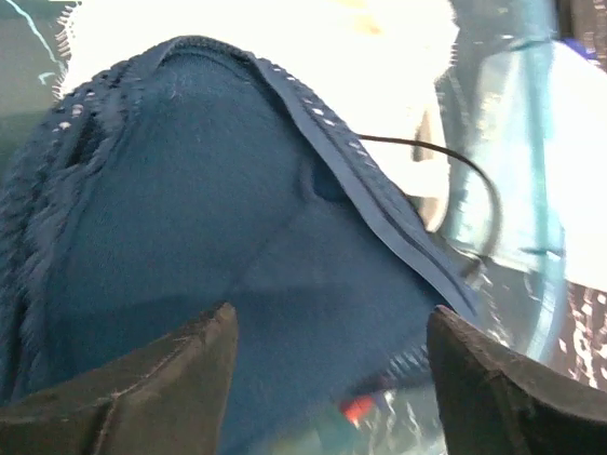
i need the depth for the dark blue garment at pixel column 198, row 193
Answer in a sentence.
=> That's 0.159 meters.
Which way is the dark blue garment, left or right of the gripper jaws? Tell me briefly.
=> Left, I think.
